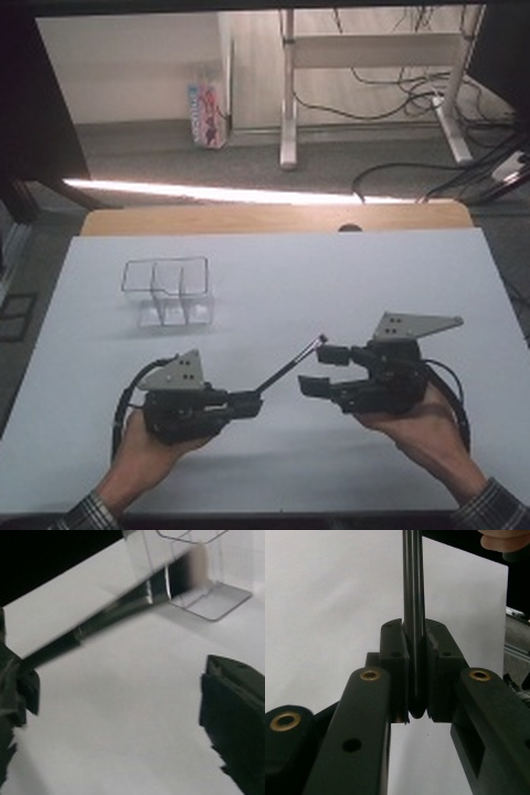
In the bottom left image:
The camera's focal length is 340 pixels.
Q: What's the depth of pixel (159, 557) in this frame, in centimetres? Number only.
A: 35.6
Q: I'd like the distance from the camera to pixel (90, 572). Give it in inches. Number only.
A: 20.1
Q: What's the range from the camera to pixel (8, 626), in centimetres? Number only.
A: 45.5
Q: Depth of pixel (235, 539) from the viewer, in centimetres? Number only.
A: 33.4
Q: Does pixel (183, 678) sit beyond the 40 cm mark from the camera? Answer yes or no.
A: no
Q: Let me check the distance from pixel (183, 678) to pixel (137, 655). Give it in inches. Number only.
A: 2.4
